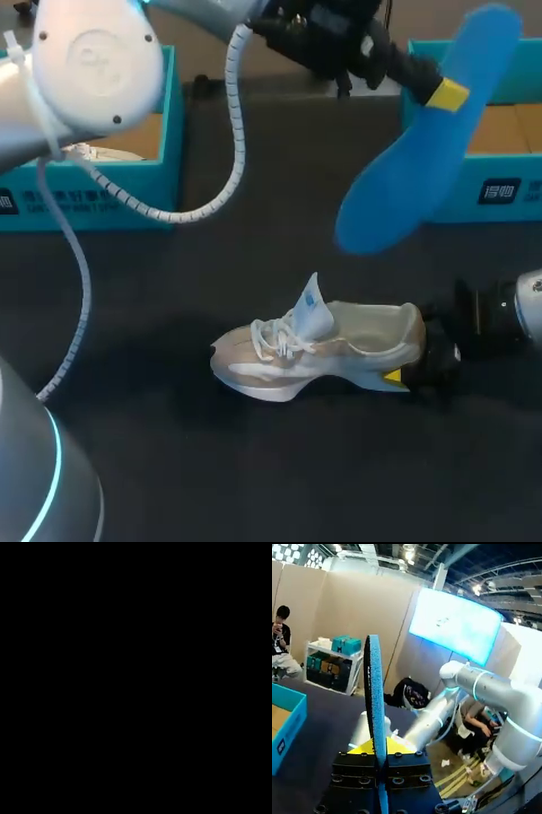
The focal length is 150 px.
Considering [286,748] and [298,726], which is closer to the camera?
[286,748]

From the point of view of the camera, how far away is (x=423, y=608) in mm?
1667

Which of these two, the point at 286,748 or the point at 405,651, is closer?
the point at 286,748

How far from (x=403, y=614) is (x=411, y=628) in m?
0.289

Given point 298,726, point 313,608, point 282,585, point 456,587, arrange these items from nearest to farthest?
point 298,726 → point 282,585 → point 313,608 → point 456,587

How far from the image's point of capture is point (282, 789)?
0.243 m

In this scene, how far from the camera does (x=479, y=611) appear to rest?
1.361 metres

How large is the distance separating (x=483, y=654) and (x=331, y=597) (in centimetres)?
229.6

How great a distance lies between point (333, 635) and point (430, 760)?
2283mm

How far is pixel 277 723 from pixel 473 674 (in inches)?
32.96

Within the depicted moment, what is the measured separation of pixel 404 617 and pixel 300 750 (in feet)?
6.444

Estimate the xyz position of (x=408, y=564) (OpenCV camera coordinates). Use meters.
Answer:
(0.269, -4.159, 4.195)

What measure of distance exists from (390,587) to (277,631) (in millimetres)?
1650

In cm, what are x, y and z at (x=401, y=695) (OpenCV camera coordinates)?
(-6.6, 19.3, 166.8)

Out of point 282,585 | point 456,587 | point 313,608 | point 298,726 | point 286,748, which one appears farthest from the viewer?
point 456,587

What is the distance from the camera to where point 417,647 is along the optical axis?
207.8 centimetres

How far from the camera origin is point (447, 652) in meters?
1.979

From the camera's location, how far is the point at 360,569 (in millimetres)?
4256

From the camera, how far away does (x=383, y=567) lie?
437.0 cm

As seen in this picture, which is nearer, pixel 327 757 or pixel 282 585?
pixel 327 757

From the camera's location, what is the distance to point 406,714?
983mm

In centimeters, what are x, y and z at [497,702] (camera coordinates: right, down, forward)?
(25.9, 6.5, 35.8)

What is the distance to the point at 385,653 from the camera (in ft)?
7.060
